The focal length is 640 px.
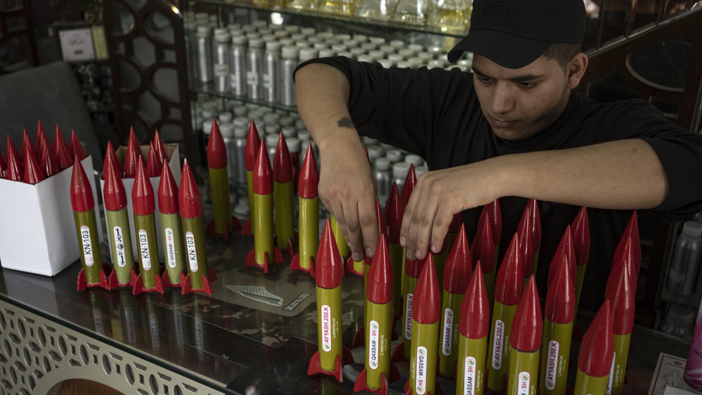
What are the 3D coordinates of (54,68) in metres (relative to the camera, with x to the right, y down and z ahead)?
(-1.10, -0.48, 2.37)

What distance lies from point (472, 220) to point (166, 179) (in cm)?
71

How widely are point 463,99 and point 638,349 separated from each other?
2.41 feet

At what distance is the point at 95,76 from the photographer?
2950 mm

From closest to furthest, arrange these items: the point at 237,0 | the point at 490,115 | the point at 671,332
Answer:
the point at 490,115 → the point at 671,332 → the point at 237,0

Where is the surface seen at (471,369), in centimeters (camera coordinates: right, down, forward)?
(17, 24, 90)

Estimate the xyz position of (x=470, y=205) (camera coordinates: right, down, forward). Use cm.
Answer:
(19, 1, 100)

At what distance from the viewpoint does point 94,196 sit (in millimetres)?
1280

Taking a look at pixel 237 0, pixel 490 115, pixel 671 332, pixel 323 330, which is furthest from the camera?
pixel 237 0

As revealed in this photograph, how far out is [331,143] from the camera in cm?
118

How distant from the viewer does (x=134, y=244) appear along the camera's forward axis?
132 centimetres

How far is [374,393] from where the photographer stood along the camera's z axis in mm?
1001

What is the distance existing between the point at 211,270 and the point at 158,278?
11 centimetres

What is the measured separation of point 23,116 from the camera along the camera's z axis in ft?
7.33

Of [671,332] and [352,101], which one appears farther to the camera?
[671,332]

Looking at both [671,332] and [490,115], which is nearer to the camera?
[490,115]

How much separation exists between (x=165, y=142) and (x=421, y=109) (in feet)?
5.30

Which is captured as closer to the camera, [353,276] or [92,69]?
[353,276]

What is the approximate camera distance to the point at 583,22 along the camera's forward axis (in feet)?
3.95

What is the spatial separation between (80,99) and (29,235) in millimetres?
1278

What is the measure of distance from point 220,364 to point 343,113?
54cm

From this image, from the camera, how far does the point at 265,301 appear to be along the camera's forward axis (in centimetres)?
124

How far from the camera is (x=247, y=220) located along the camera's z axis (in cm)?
153
